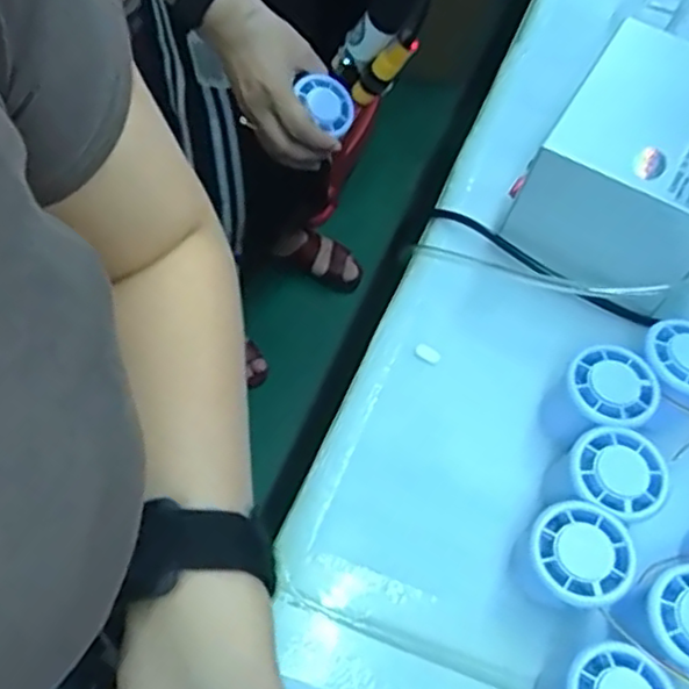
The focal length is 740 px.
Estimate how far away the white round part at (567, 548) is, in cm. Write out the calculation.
Edges: (513, 557), (636, 557)
Actual size ≈ 7.1 cm
Size in the image = 636 − 513 = 123 px
Depth = focal length × actual size / size in the image = 740 × 7.1 / 123 = 42.7 cm
